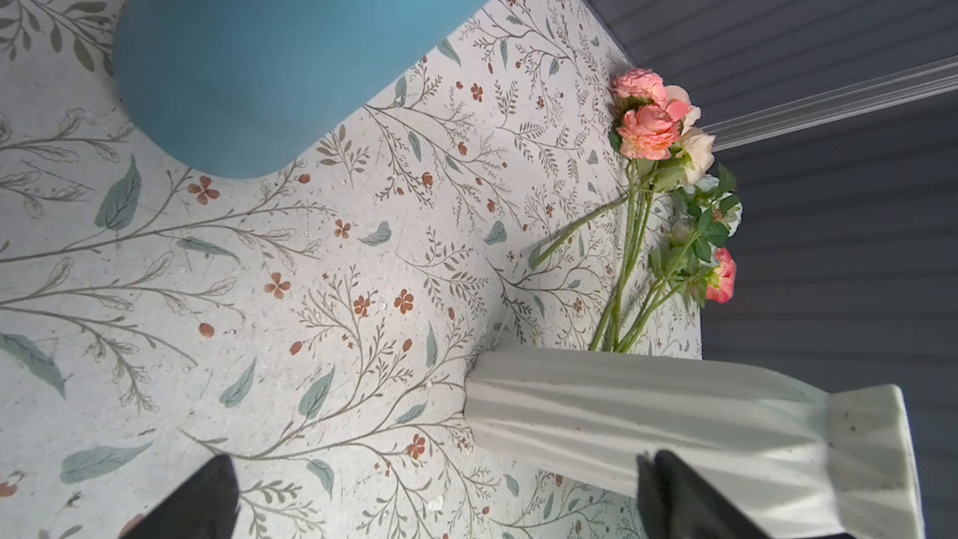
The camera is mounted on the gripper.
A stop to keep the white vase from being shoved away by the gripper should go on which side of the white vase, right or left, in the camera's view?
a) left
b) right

b)

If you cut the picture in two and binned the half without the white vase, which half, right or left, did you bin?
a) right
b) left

b)

